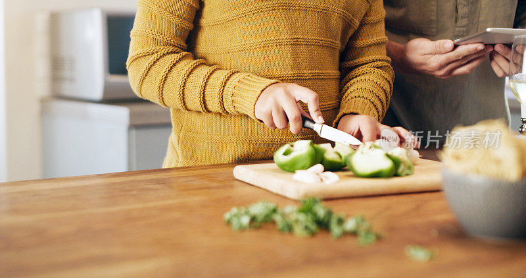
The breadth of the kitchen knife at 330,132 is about 2.0 centimeters.
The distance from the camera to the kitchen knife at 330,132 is 128.3 centimeters.
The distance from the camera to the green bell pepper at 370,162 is 112.9 centimeters.
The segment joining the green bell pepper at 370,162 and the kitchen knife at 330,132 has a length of 16.5 centimeters.
